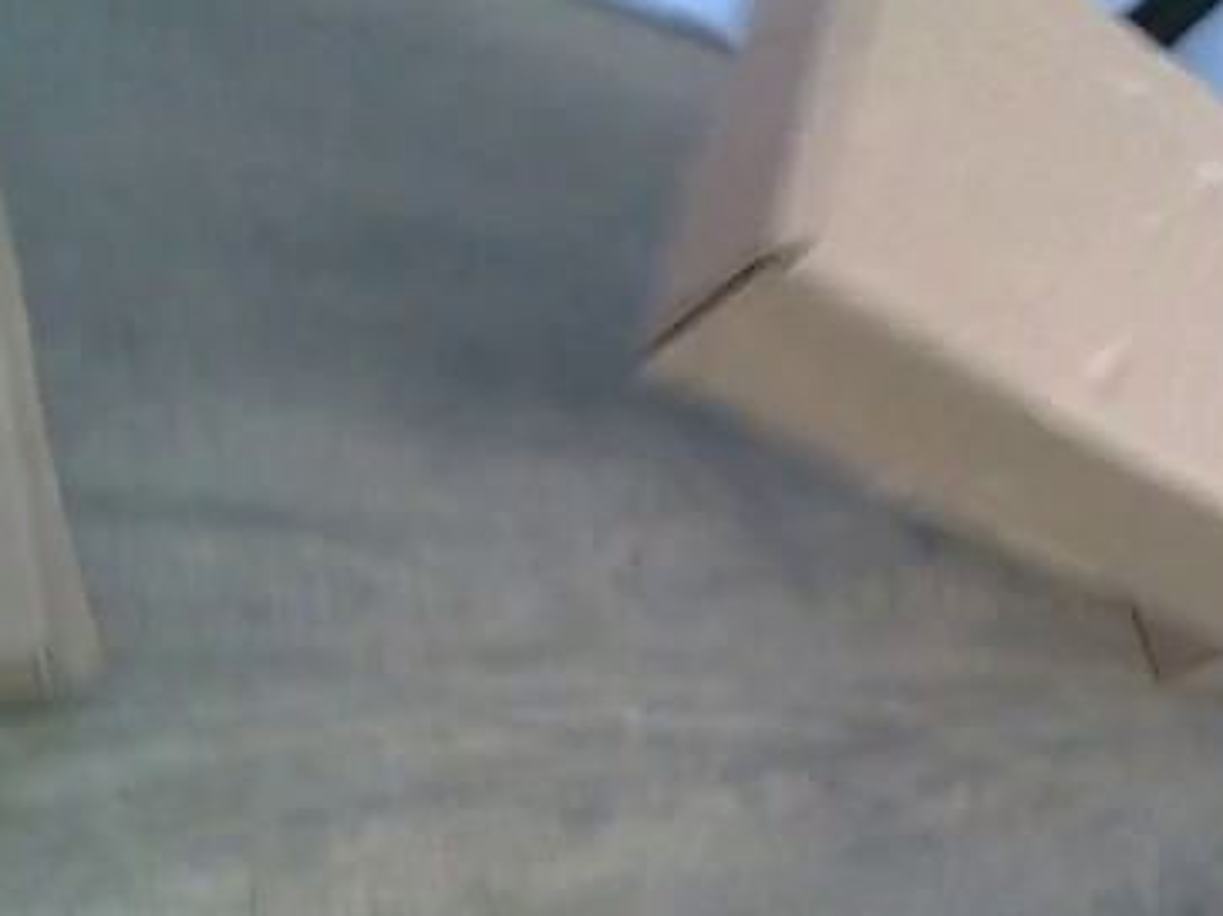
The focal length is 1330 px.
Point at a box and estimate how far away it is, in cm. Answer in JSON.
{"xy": [995, 264], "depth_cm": 23.9}
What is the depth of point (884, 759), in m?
0.54
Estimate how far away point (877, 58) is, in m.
0.23
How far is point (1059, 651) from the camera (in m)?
0.66
